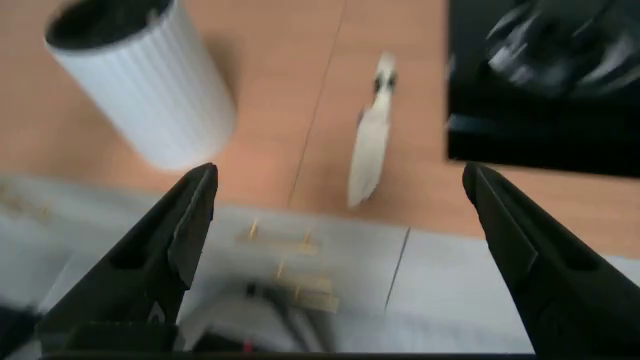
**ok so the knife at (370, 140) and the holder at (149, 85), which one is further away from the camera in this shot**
Seen from the camera, of the knife at (370, 140) and the holder at (149, 85) the further one is the knife.

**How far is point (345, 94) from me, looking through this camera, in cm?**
Point (345, 94) is at a depth of 49.7 centimetres.

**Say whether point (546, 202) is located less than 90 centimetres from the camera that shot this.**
Yes

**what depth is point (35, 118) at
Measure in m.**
The distance from the camera to point (35, 118) is 0.563 metres.

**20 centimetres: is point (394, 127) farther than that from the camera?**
Yes

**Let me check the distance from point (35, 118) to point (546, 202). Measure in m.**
As the crow flies, point (35, 118) to point (546, 202) is 0.800 metres.

